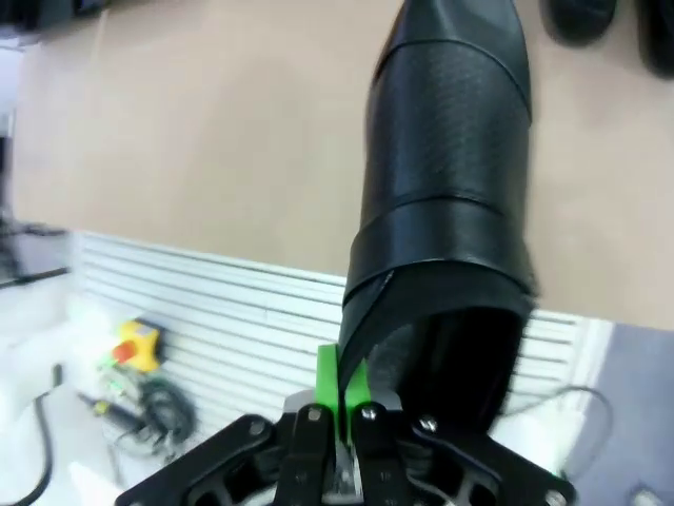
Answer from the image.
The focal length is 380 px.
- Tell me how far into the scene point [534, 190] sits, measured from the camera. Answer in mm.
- 337 mm.
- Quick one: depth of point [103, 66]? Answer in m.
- 0.461 m.
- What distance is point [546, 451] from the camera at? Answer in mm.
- 471 mm.
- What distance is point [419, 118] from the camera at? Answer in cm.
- 12.0 cm.
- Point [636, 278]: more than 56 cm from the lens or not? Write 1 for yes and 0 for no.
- 0
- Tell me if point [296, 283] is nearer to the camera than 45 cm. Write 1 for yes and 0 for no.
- 0
